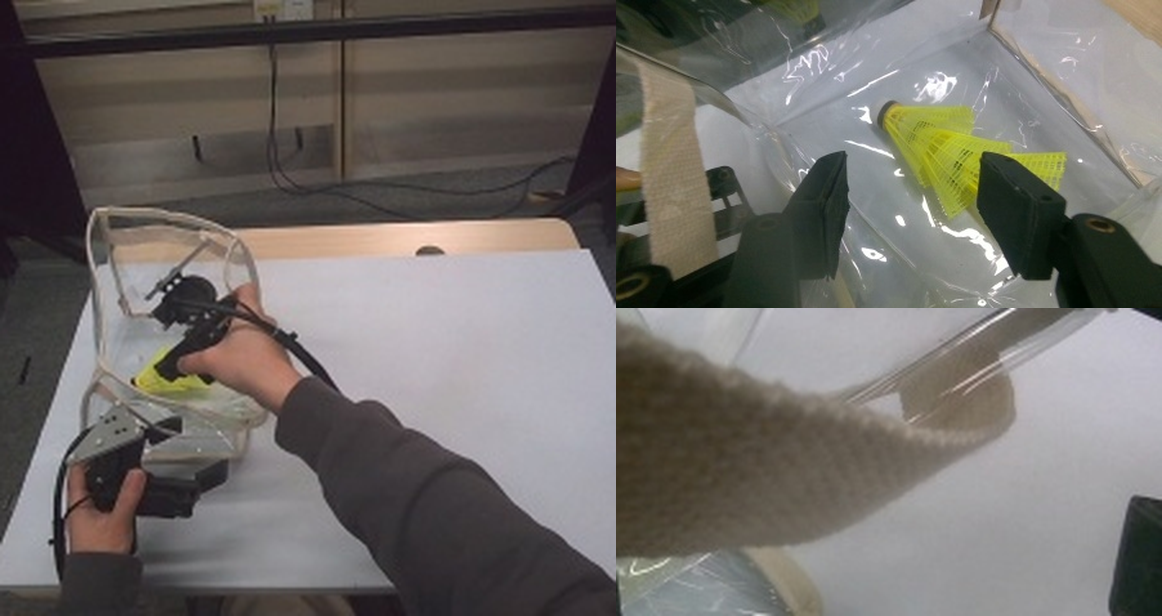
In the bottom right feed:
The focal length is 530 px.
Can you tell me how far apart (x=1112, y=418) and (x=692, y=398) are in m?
0.36

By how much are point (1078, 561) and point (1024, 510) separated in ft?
0.11

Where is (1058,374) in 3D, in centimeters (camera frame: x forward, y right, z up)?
(39.4, 11.7, 6.1)

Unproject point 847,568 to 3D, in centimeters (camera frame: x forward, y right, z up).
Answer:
(19.4, -1.6, -4.0)

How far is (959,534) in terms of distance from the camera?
0.754 feet

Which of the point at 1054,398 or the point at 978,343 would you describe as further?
the point at 1054,398

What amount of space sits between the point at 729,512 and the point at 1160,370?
480 millimetres

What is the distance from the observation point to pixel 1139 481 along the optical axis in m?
0.31

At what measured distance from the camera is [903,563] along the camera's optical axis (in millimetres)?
206

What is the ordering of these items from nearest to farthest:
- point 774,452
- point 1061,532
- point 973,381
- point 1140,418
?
point 774,452 → point 973,381 → point 1061,532 → point 1140,418

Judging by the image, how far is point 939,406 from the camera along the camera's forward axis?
123 mm

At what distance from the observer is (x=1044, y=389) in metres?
0.37

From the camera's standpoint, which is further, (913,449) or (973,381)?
(973,381)

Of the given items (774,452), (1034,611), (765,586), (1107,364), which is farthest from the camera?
(1107,364)

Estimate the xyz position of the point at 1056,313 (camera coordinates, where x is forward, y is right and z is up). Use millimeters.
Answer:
(120, 35, 31)

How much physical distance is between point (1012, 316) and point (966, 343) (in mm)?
12

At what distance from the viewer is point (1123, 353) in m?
0.47

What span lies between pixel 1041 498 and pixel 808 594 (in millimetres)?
140

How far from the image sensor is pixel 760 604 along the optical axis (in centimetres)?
16.4

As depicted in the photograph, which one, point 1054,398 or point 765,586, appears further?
point 1054,398

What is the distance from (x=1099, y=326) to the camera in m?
0.50

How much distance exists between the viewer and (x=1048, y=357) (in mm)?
411

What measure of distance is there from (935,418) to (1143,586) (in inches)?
2.13
